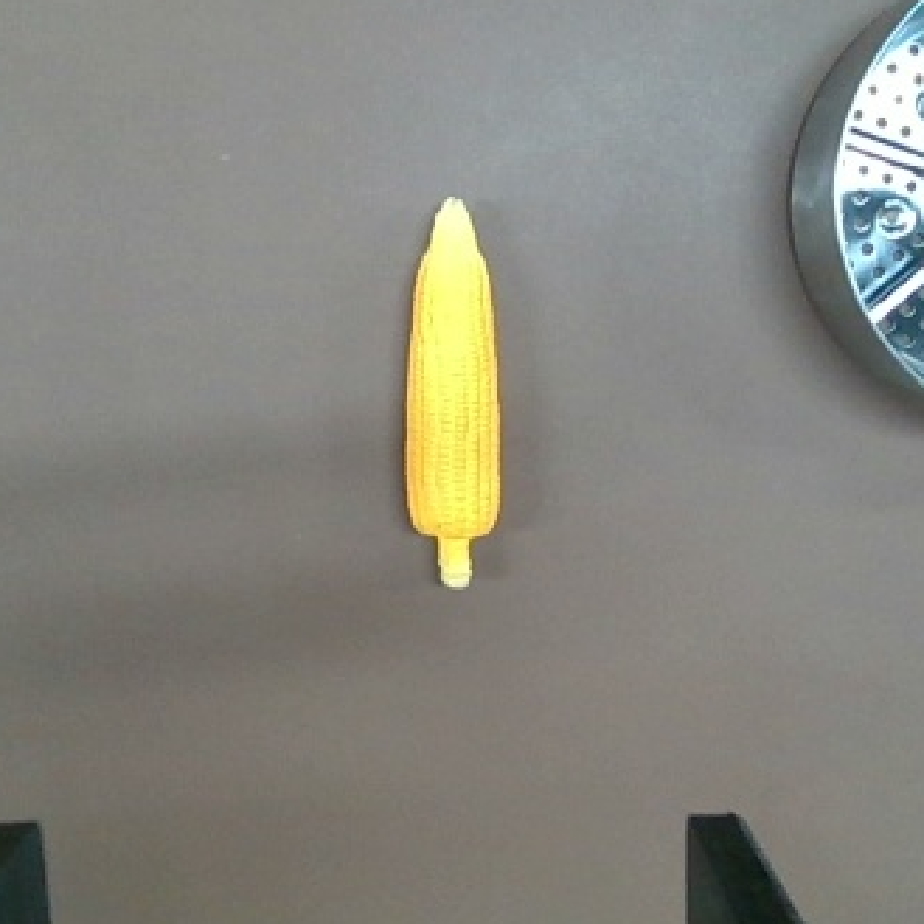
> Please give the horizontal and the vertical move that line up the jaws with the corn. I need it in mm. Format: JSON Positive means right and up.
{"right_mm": 19, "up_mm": 36}
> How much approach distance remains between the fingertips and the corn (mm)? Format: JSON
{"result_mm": 408}
